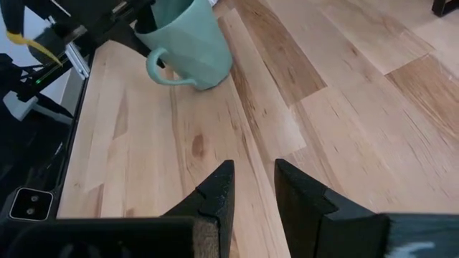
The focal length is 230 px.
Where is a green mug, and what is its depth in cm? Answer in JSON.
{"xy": [197, 46], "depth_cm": 26.0}
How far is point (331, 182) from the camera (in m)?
0.19
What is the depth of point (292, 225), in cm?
8.1
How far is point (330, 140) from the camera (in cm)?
20.3
